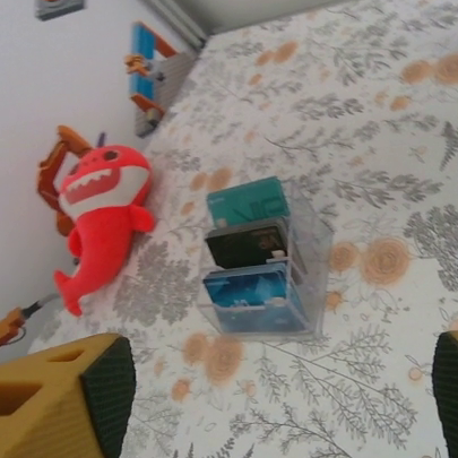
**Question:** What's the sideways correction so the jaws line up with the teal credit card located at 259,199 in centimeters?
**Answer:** Left: 2.0 cm.

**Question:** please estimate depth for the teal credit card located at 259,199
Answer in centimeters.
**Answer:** 38.7 cm.

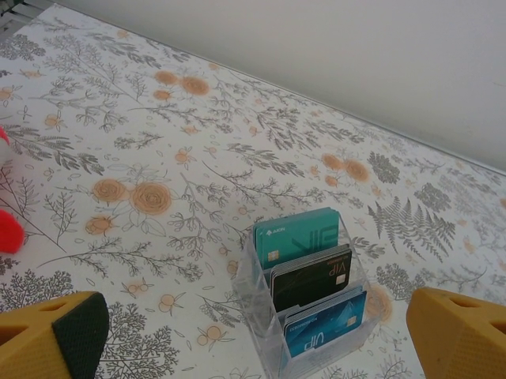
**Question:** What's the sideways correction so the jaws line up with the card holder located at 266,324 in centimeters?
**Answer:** Right: 1.0 cm.

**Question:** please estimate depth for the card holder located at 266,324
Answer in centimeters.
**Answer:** 25.4 cm.

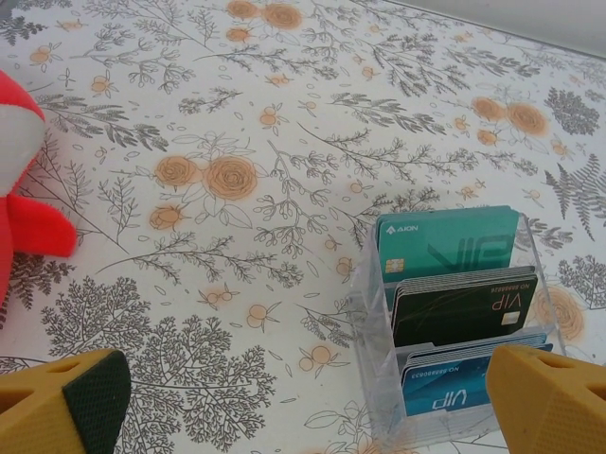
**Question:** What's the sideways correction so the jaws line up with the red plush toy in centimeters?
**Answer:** Left: 16.2 cm.

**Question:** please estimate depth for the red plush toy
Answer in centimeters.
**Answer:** 22.1 cm.

